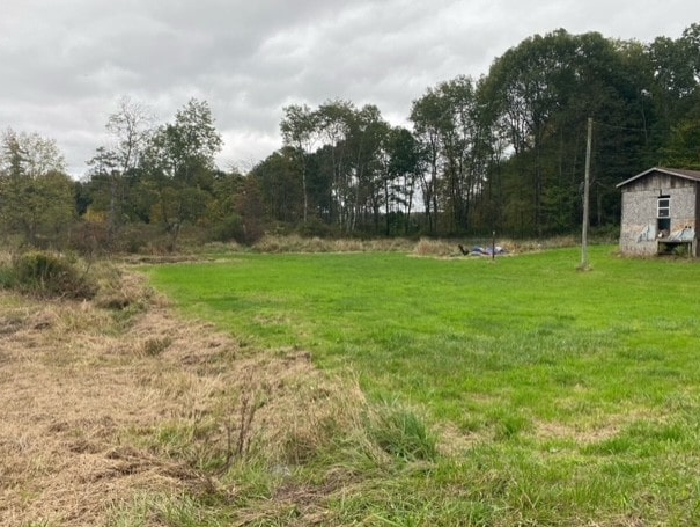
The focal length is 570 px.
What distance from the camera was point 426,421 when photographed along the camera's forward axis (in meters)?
5.10

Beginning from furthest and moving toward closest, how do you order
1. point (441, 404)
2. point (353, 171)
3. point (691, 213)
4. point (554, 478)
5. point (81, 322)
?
point (353, 171)
point (691, 213)
point (81, 322)
point (441, 404)
point (554, 478)

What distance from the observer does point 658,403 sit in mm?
5591

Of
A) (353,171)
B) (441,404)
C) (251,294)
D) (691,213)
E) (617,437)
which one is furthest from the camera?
(353,171)

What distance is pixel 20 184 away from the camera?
124 ft

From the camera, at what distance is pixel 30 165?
38947 millimetres

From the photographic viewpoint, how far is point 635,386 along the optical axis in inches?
245

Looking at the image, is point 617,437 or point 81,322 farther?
point 81,322

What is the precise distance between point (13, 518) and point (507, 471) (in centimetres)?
311

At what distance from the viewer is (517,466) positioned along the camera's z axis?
395 cm

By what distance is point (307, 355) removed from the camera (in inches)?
330

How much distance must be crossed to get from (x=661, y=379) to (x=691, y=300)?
26.6 ft

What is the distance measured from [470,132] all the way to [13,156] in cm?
4312

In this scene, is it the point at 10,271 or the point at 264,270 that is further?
the point at 264,270

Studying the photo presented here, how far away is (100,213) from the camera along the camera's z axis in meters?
51.6

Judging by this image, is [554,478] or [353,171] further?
[353,171]

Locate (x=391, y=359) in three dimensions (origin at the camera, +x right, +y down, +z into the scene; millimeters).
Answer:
(577, 1331, 7849)

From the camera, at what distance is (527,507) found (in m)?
3.28

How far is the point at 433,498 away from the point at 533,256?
3040 centimetres

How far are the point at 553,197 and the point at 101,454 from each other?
52172 mm

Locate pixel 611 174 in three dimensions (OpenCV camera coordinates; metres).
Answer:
(23.67, -8.07, 51.05)

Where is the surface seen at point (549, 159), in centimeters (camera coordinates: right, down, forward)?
(1905, -997, 5400)

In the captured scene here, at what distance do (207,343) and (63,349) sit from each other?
2.37 metres
